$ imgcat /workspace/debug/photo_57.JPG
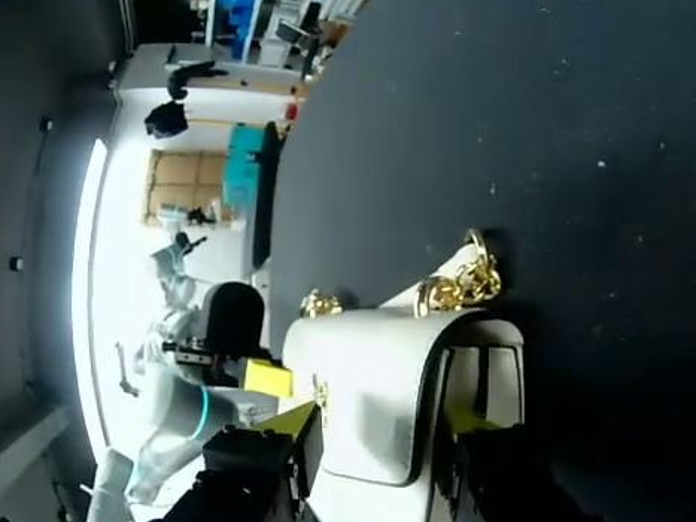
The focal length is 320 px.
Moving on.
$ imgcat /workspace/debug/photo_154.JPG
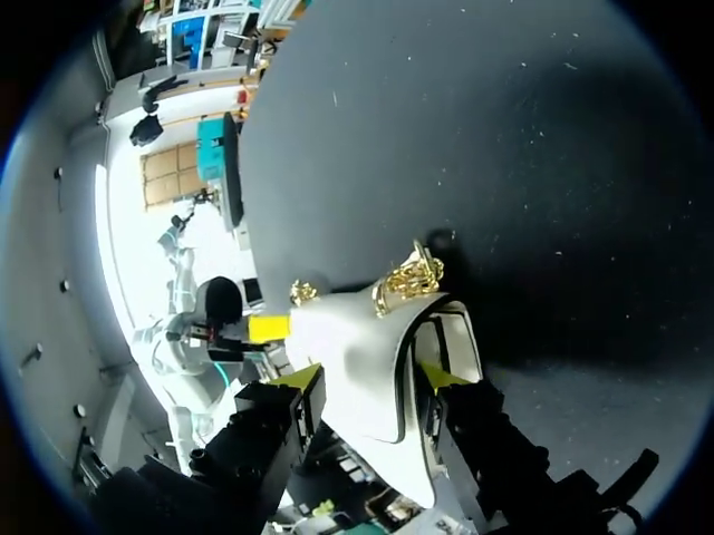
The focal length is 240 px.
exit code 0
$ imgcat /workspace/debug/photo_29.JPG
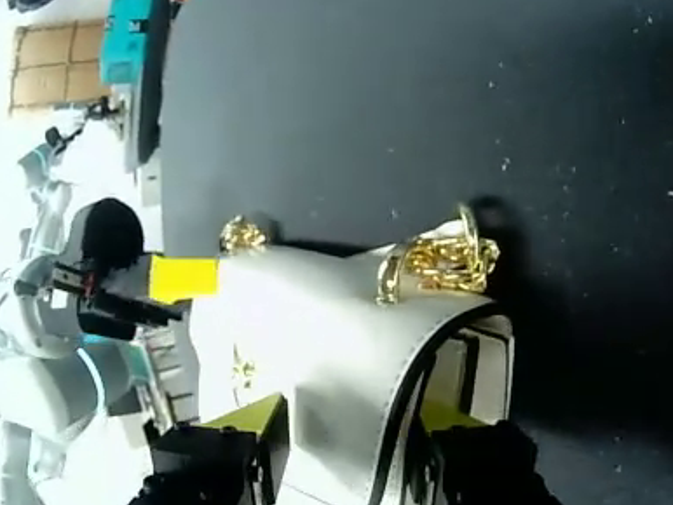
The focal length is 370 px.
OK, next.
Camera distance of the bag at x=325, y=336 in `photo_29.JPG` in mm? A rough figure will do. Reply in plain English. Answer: It's roughly 117 millimetres from the lens.
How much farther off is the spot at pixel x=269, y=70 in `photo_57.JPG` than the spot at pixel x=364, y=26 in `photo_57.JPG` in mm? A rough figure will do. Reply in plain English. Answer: 2693 millimetres farther.
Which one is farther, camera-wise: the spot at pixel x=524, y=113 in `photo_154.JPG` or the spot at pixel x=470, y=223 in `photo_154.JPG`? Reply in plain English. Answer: The spot at pixel x=470, y=223 in `photo_154.JPG` is deeper.
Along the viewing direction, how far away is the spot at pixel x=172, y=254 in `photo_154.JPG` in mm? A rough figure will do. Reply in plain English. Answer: 934 millimetres or so.
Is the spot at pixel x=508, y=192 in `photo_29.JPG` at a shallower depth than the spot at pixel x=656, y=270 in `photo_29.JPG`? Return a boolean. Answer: false
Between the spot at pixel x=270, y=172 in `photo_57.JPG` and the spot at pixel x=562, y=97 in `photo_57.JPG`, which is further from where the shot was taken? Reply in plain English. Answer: I'd go with the spot at pixel x=270, y=172 in `photo_57.JPG`.
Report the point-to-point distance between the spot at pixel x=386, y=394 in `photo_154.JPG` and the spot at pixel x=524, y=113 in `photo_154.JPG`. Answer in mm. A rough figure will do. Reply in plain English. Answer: Roughly 131 millimetres.
